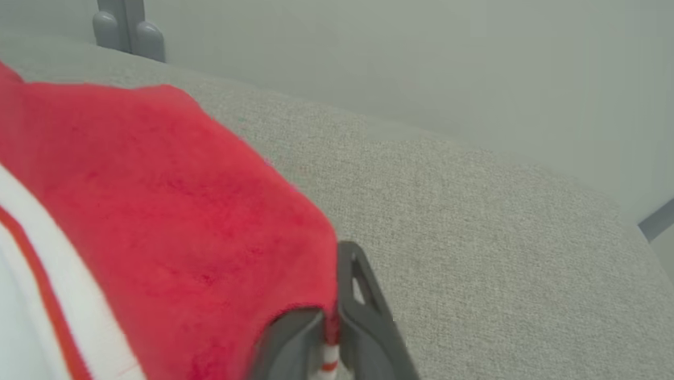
Query: Give the depth of pixel (652, 286) relative to the camera. Roughly is fine.
Result: 306 millimeters.
Query: From the camera, how far is pixel (221, 107)? Roughly is fine.
Result: 308 millimeters.
Query: Estimate the camera's range to pixel (451, 289). Roughly is fine.
Result: 240 millimeters.
Query: Along the viewing direction, how far away is pixel (480, 48)? Roughly is fine.
Result: 575 millimeters.
